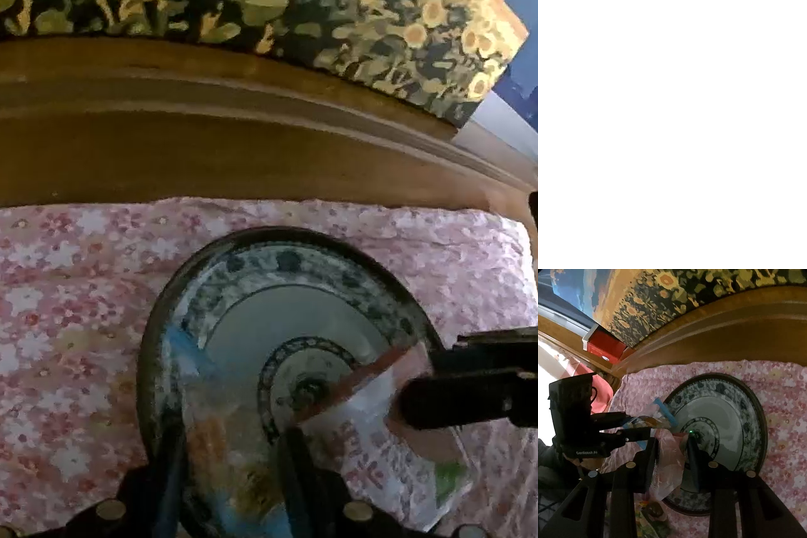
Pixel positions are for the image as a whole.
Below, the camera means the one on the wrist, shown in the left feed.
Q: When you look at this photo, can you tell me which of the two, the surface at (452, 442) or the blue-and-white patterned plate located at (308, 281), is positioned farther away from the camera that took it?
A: the blue-and-white patterned plate located at (308, 281)
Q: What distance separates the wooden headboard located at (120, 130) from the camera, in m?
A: about 0.132 meters
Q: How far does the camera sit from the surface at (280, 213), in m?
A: about 0.206 meters
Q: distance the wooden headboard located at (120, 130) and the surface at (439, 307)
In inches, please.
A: about 9.2 inches
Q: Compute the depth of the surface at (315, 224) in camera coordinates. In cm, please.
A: about 21.7 centimeters
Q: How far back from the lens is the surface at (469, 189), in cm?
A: about 30.0 centimeters
